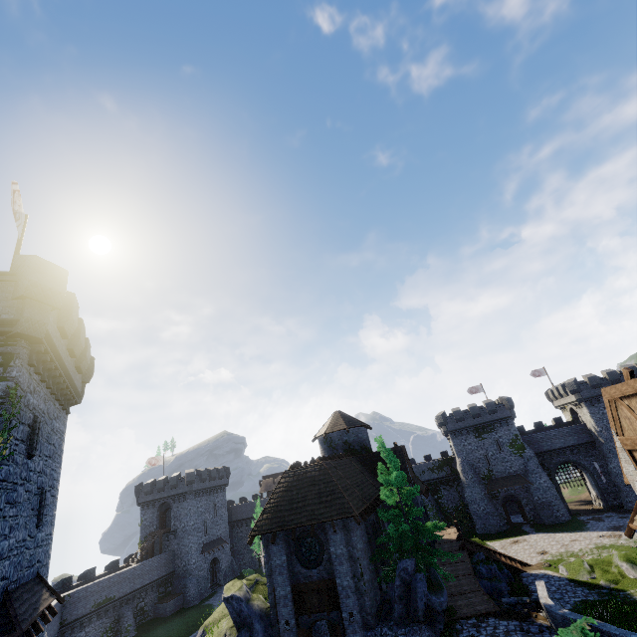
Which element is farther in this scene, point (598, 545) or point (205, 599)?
point (205, 599)

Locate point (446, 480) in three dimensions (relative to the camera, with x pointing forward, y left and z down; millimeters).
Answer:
(52375, -21032, 26597)

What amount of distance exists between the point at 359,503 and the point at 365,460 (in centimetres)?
1119

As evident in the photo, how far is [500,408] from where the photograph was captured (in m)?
50.4

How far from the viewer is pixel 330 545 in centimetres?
1855

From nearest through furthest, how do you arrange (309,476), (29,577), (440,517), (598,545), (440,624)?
(29,577)
(440,624)
(309,476)
(598,545)
(440,517)

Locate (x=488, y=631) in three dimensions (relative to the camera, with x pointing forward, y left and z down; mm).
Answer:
(15516, -8267, 15249)

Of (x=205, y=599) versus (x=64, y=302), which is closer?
(x=64, y=302)

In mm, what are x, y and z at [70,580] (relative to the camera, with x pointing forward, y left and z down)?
(38344, 29896, 31574)

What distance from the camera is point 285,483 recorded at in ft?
71.8

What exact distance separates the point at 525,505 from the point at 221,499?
48.7m

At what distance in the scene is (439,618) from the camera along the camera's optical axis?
640 inches

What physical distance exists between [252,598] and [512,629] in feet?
46.6

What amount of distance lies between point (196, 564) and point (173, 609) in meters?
5.33

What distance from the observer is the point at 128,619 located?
38594 millimetres

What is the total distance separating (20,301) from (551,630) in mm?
27255

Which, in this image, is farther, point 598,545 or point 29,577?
point 598,545

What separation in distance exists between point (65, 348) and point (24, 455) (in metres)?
5.43

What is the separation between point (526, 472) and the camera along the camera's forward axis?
4694 cm

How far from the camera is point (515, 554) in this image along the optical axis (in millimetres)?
34812

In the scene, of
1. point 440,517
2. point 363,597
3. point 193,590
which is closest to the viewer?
point 363,597

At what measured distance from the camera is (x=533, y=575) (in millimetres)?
24578

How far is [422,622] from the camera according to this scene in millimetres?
16203
